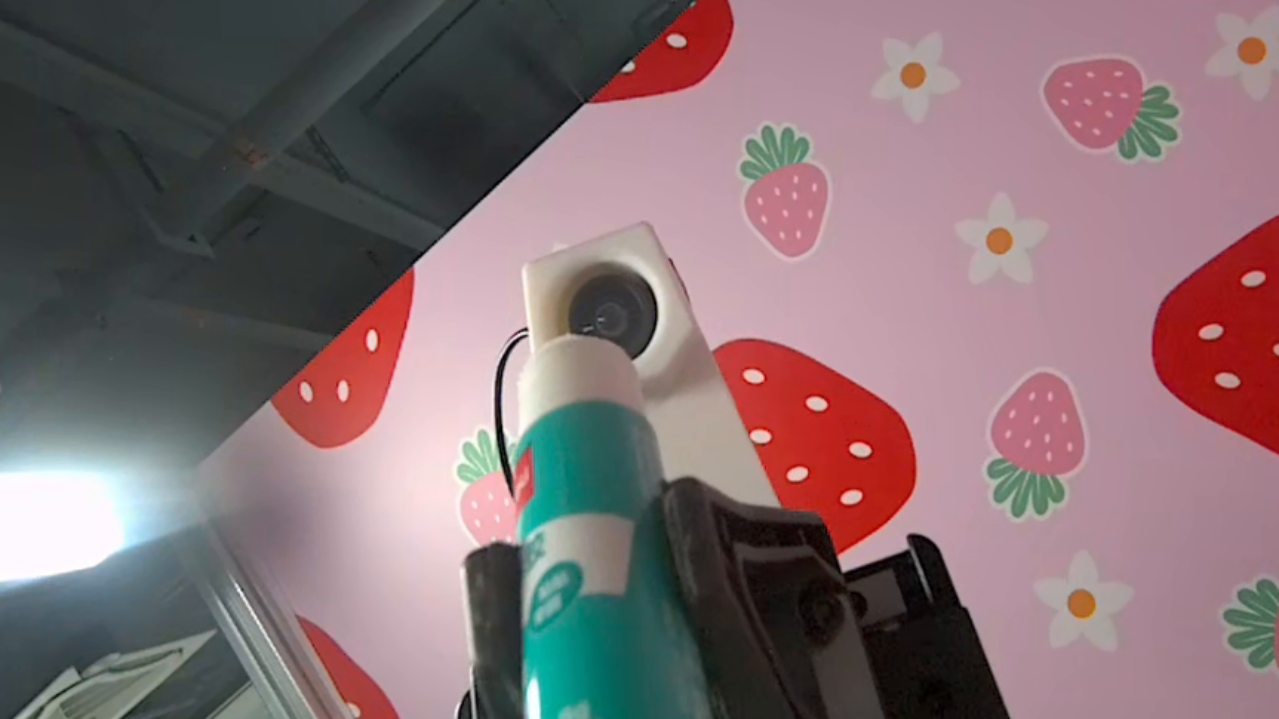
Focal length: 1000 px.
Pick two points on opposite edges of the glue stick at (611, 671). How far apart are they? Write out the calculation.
Actual size: about 1.9 cm
Edges: (526, 680), (700, 663)
Apparent size = sqrt((700 - 526)^2 + (680 - 663)^2) = 175 px
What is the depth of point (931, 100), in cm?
71.3
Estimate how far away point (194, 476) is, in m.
0.77
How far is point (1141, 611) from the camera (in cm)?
66.0
